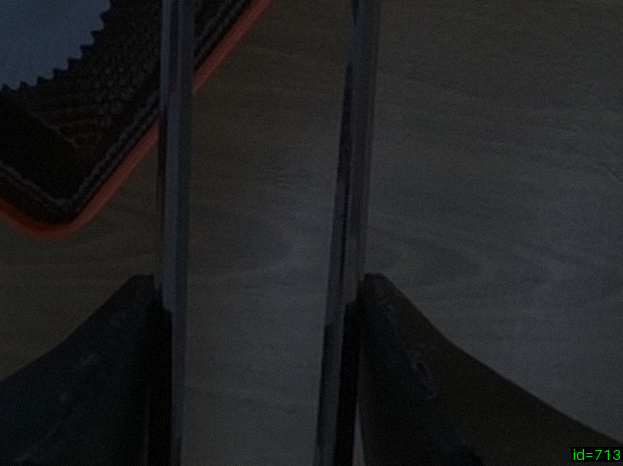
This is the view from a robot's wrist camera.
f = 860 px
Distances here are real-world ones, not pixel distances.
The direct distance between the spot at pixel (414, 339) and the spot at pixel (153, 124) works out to 0.121 metres.
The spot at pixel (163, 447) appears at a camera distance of 0.131 metres.
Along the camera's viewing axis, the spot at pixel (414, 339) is 0.112 metres out.
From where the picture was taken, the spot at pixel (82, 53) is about 0.224 metres away.
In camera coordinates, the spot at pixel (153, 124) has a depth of 0.214 metres.
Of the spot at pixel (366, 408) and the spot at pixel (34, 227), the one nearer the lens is the spot at pixel (366, 408).
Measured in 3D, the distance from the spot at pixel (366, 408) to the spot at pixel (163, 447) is 0.031 metres.
